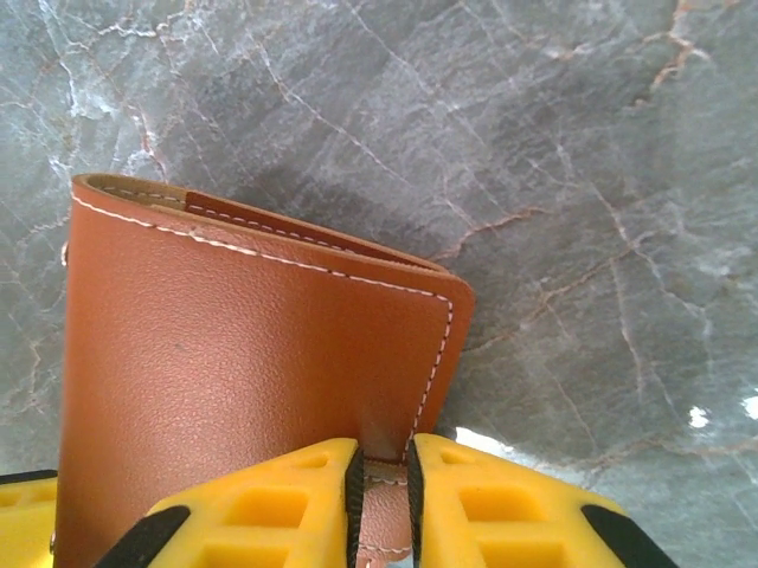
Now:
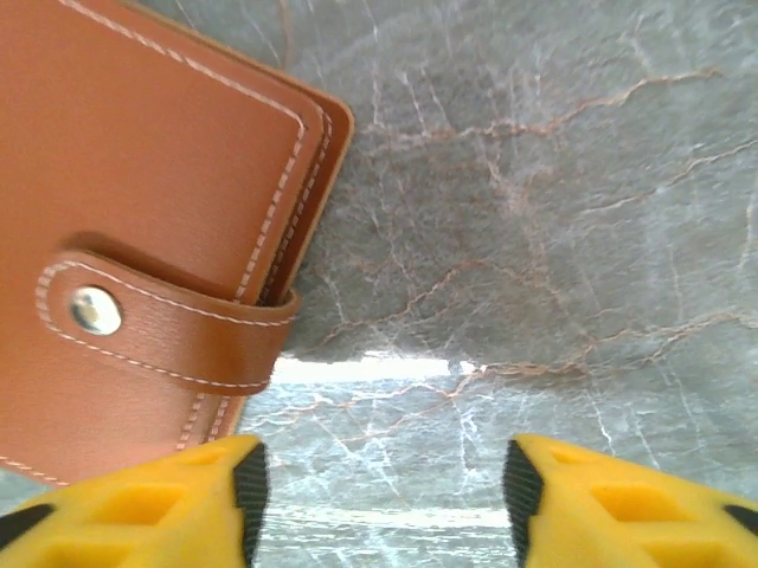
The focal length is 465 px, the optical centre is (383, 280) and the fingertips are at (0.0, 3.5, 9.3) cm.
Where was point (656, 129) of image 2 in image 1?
[498, 272]
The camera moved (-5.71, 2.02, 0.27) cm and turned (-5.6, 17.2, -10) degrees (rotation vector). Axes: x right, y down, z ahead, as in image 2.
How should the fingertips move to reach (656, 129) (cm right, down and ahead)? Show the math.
In image 1: (498, 272)
Lens distortion: small
Corrected for the turn = (498, 272) rotated by (5.6, -17.2, 10) degrees = (361, 235)
Shift in x = 361 − 656 = -295 px
Pixels from centre = 361 − 383 = -22 px
Depth = (focal length × move right − pixels from centre × move ahead) / shift = (465 × (-5.71) − (-22) × 0.27) / (-295) = (-2655.15 − (-5.94)) / (-295) = -2649.21 / (-295) = 9.0 cm
Right of the camera = (x − centre x) × depth / focal length = (656 − 383) × 9.0 / 465 = 5.3 cm
Down from the camera = (y − centre y) × depth / focal length = (129 − 280) × 9.0 / 465 = -2.9 cm
Offset = (right, down, depth) − fingertips = (5.3, -2.9, 9.0) − (0.0, 3.5, 9.3) = (5.3, -6.4, -0.3) cm
Between the fingers? no
